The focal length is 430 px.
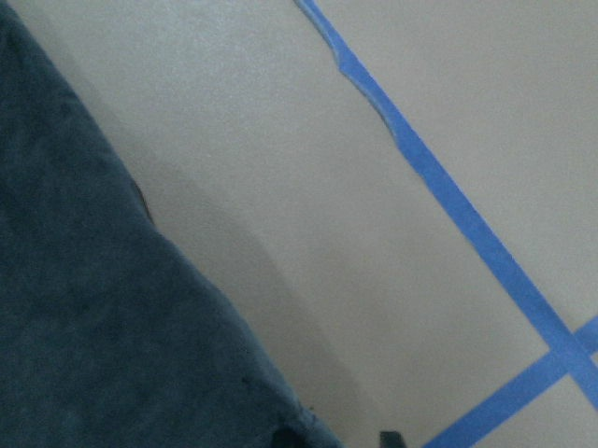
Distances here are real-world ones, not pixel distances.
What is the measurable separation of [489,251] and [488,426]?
0.212 ft

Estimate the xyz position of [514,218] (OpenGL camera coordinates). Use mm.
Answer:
(85, 1, -171)

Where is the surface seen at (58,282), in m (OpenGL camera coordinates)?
(-0.093, -0.023, -0.166)

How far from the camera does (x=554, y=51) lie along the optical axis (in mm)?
181

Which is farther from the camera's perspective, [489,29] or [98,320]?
[489,29]

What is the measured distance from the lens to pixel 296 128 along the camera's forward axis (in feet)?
0.590

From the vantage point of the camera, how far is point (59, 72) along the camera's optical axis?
0.587 feet

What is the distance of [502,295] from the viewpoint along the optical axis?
16.6 cm

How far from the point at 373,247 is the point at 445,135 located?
0.055 metres

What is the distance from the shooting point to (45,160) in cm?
17.1

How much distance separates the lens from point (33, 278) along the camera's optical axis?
0.549ft

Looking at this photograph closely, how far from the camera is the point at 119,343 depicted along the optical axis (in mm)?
161

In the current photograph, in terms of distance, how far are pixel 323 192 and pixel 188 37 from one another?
9.1cm

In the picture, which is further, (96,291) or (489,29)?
(489,29)

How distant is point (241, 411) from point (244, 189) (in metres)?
0.084

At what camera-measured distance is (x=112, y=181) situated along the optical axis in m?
0.166

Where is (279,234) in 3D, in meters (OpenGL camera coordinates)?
(-0.008, -0.005, -0.173)

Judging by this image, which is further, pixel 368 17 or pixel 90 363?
pixel 368 17

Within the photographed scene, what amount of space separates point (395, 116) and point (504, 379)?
0.111 m

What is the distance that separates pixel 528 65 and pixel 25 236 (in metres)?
0.216

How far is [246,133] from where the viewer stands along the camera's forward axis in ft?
0.591
